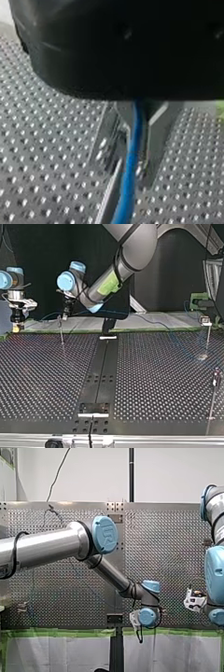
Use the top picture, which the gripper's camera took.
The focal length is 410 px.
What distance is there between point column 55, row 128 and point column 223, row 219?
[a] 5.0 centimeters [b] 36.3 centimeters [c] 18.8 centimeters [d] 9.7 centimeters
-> c
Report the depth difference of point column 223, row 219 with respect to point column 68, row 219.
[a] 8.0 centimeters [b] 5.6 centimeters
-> b
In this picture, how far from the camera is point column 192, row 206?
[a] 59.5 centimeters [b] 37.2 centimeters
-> b
